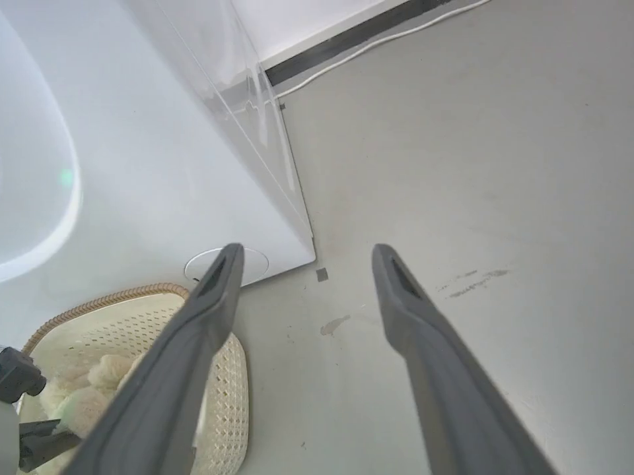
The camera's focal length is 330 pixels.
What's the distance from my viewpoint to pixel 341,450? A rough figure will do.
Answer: Around 379 mm.
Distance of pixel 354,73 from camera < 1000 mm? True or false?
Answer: true
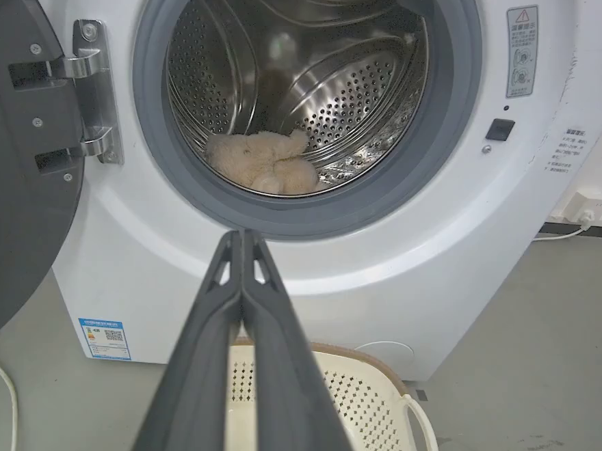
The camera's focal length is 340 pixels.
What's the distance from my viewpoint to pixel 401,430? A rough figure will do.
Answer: Around 463 mm.
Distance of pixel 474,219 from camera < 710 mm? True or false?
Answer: true
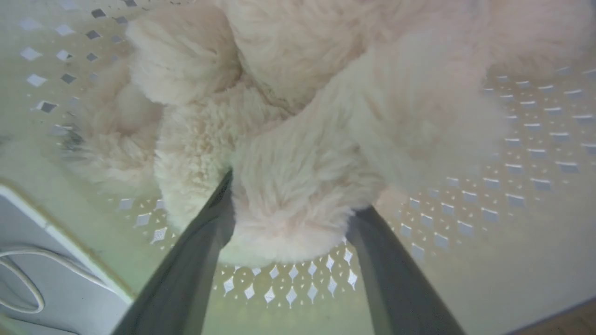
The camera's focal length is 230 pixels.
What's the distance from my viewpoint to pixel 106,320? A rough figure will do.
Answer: Around 378 mm.
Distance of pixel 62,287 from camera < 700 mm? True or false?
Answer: true
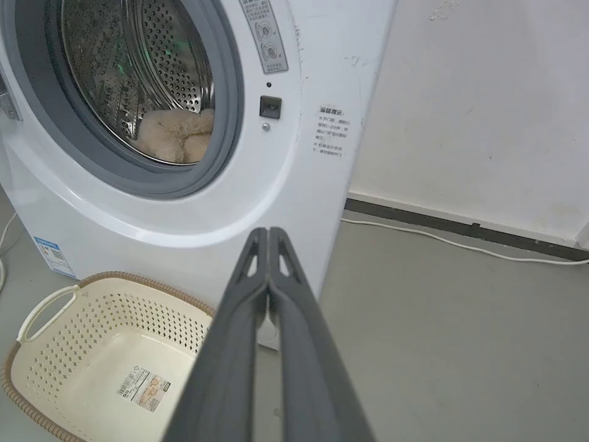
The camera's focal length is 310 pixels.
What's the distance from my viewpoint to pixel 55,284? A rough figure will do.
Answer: Around 653 mm.
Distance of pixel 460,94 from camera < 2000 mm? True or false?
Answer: true
